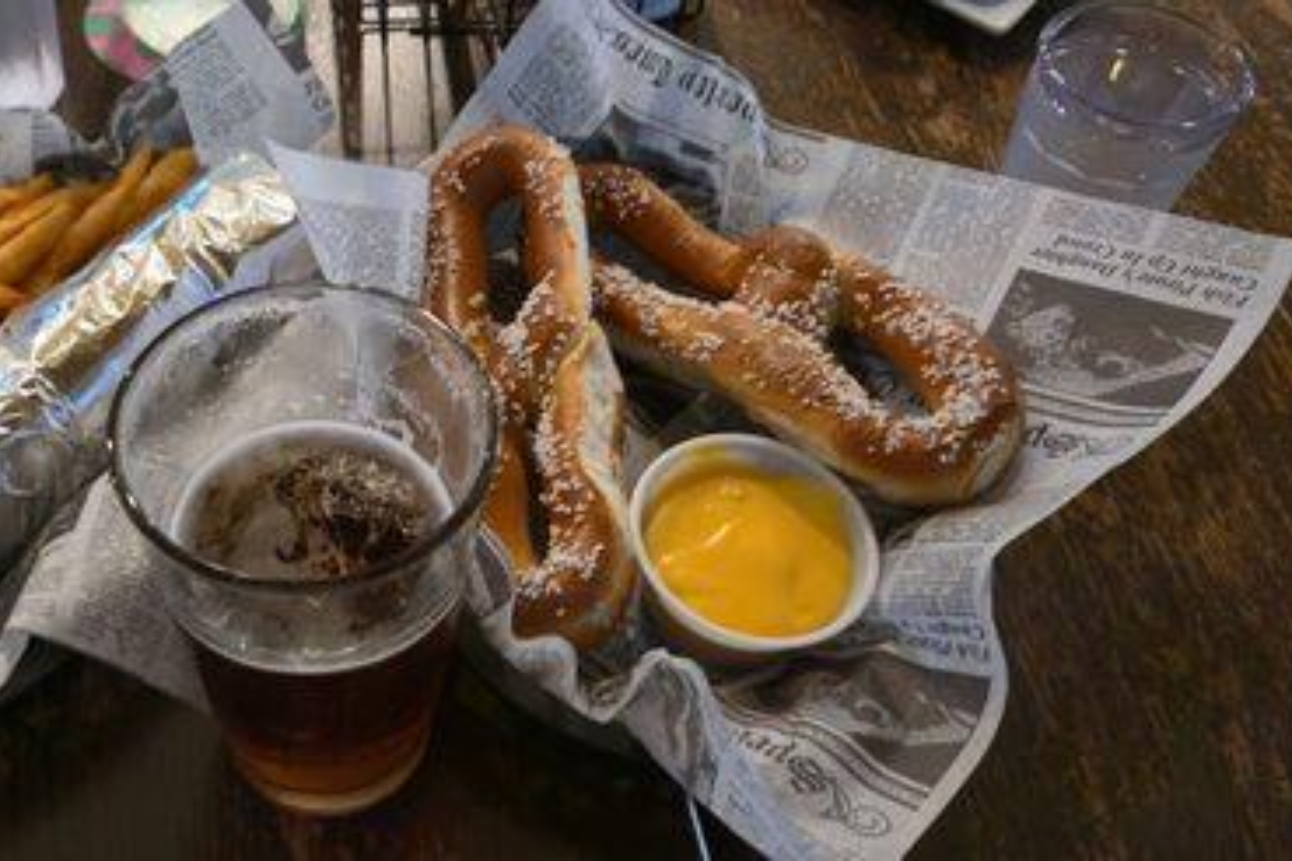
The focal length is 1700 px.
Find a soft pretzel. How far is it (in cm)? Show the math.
Position in the image: (540, 379)
Endpoints: (491, 131), (589, 645)
Size in pixels = √((589 − 491)² + (645 − 131)²) = 523 px
Real size ≈ 15.8 cm
Depth = focal length × real size / size in pixels = 1700 × 15.8 / 523 = 51.4 cm
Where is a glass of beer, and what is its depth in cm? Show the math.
Position in the image: (313, 523)
Endpoints: (292, 292), (341, 810)
Size in pixels = √((341 − 292)² + (810 − 292)²) = 520 px
Real size ≈ 13.0 cm
Depth = focal length × real size / size in pixels = 1700 × 13.0 / 520 = 42.5 cm
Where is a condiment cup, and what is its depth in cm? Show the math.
Position in the image: (691, 621)
Endpoints: (681, 442), (807, 645)
Size in pixels = √((807 − 681)² + (645 − 442)²) = 239 px
Real size ≈ 6.5 cm
Depth = focal length × real size / size in pixels = 1700 × 6.5 / 239 = 46.2 cm
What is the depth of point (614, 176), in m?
0.565
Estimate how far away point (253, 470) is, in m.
0.432
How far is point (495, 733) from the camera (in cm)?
45.7
